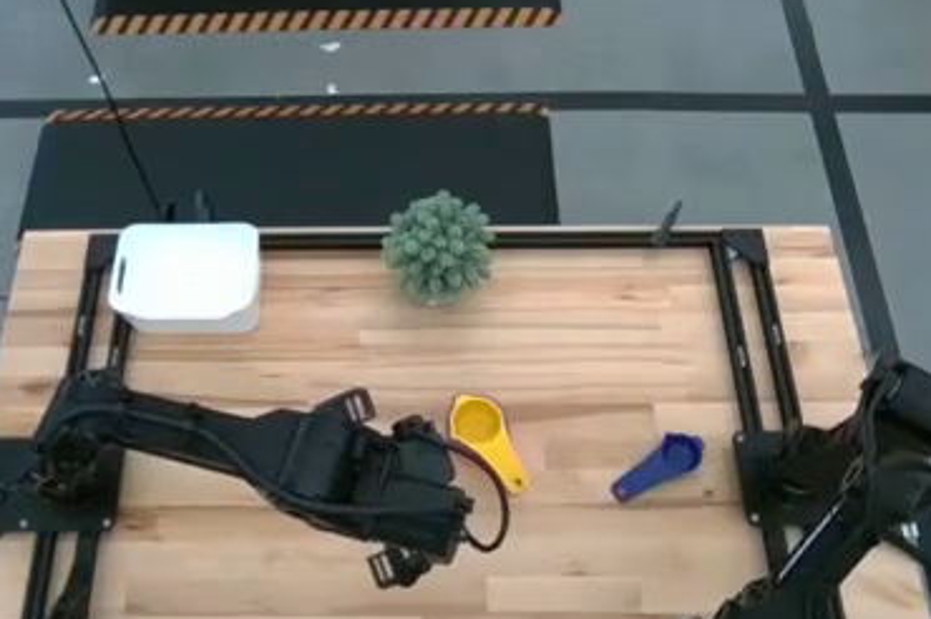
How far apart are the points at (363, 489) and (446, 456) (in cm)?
12.4
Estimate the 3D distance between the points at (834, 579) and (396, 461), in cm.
38.5
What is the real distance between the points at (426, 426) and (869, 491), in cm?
36.6
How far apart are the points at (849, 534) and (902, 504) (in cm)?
4.9
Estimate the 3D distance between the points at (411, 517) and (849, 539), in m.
0.368
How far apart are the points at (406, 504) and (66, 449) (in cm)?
28.4
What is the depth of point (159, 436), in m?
0.603
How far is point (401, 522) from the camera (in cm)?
61.0
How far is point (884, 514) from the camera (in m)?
0.644
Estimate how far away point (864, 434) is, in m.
0.664
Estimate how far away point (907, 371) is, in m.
0.667
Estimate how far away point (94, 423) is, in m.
0.616
